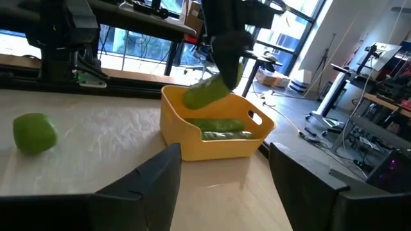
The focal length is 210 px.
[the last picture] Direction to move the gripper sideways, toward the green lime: left.
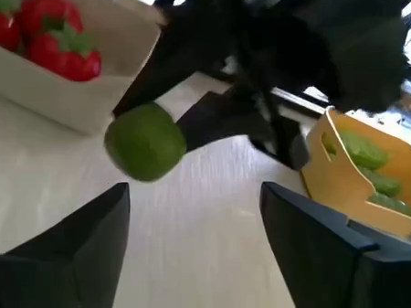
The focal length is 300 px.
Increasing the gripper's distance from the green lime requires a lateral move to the right.
